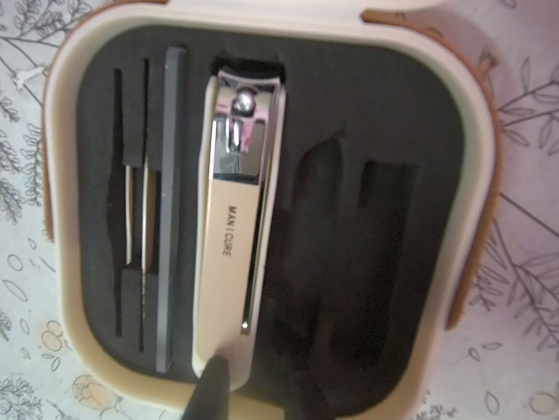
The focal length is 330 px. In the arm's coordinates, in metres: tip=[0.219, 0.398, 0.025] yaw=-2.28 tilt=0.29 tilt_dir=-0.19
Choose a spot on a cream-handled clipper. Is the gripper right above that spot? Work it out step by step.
Cream-handled clipper: at (232, 232)
Going straight down, the gripper lands at: (259, 363)
Offset right in the picture ≈ -0.008 m
Offset up in the picture ≈ 0.041 m
Picture right, in the arm's axes = (cos(yaw), sin(yaw)) = (cos(-2.28), sin(-2.28)) = (-0.651, -0.759)
Picture up, in the arm's axes = (-sin(yaw), cos(yaw)) = (0.759, -0.651)
Move = offset right · picture right + offset up · picture up = -0.008 · (-0.651, -0.759) + 0.041 · (0.759, -0.651) = (0.036, -0.021) m
Goal = tip + move = (0.219, 0.398) + (0.036, -0.021) = (0.255, 0.377) m
Length of the move = √(0.036² + (-0.021)²) = 0.042 m
Lined up (within 0.02 m)? 0.042 ≥ 0.02, so no
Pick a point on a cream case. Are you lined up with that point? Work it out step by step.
Cream case: at (60, 208)
Going straight down, the gripper lands at: (259, 363)
Offset right in the picture ≈ -0.060 m
Offset up in the picture ≈ 0.045 m
Picture right, in the arm's axes = (cos(yaw), sin(yaw)) = (cos(-2.28), sin(-2.28)) = (-0.651, -0.759)
Picture up, in the arm's axes = (-sin(yaw), cos(yaw)) = (0.759, -0.651)
Move = offset right · picture right + offset up · picture up = -0.060 · (-0.651, -0.759) + 0.045 · (0.759, -0.651) = (0.073, 0.016) m
Goal = tip + move = (0.219, 0.398) + (0.073, 0.016) = (0.292, 0.414) m
Length of the move = √(0.073² + 0.016²) = 0.075 m
Lined up (within 0.02 m)? 0.075 ≥ 0.02, so no
